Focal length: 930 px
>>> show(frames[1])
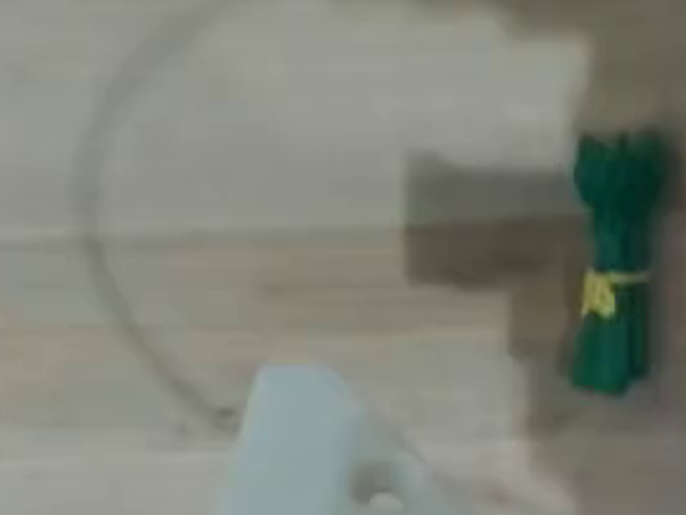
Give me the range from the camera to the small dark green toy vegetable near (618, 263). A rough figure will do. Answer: 323 millimetres
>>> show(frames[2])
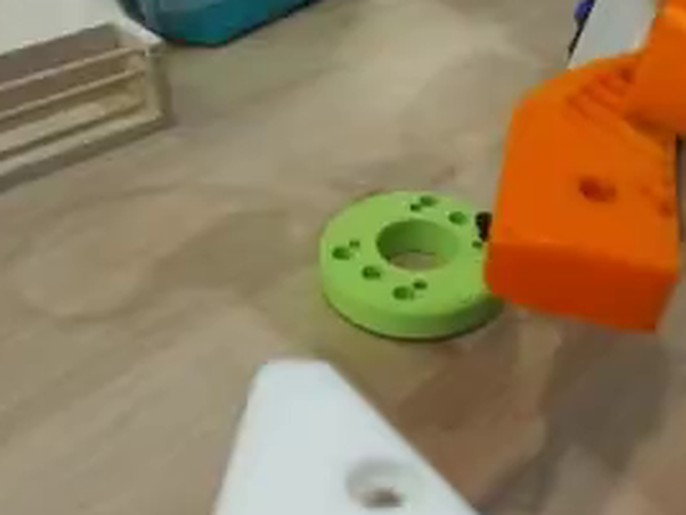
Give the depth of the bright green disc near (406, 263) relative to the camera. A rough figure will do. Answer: 442 millimetres
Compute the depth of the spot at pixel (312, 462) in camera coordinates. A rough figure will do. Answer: 142 millimetres
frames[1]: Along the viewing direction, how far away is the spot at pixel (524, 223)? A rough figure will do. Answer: 350 millimetres
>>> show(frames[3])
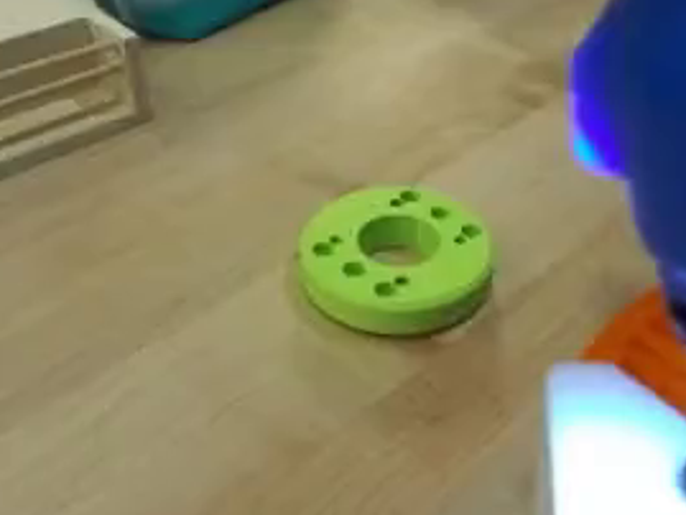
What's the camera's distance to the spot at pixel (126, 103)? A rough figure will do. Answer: 529 millimetres
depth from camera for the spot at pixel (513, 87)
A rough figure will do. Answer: 577 millimetres
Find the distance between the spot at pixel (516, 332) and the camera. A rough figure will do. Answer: 406 millimetres
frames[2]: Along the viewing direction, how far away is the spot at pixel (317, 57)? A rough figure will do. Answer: 610 millimetres
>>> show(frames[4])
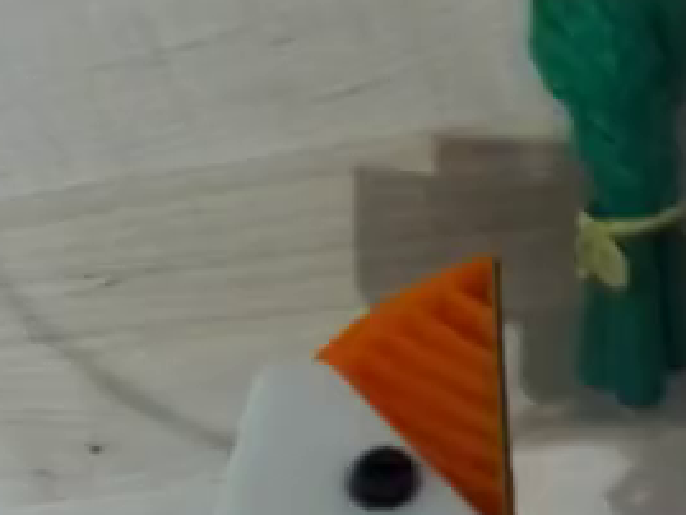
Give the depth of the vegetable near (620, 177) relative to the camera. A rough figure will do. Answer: 185 millimetres
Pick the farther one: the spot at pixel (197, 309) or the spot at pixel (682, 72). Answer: the spot at pixel (197, 309)
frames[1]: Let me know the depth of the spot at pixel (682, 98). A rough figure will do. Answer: 331 millimetres
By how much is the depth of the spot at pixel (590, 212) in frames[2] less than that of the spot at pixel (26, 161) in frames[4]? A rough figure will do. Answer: 67 millimetres
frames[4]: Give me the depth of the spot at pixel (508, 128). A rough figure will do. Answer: 209 millimetres
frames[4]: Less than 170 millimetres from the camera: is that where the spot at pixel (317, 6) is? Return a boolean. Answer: false
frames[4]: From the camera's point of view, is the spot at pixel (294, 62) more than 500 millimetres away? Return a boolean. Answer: false
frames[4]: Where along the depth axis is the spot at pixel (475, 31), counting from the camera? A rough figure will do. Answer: 202 millimetres
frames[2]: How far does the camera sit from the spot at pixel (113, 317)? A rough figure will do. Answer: 424 millimetres
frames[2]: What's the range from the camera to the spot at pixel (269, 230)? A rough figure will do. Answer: 470 millimetres
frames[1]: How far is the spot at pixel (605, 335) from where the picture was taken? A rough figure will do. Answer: 328 millimetres
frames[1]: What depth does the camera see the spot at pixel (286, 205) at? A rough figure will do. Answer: 367 millimetres
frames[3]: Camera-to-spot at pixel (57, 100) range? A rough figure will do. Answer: 527 millimetres
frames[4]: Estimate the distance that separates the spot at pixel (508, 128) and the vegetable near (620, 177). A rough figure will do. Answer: 33 millimetres
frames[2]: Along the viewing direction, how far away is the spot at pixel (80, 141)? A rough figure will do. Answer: 516 millimetres
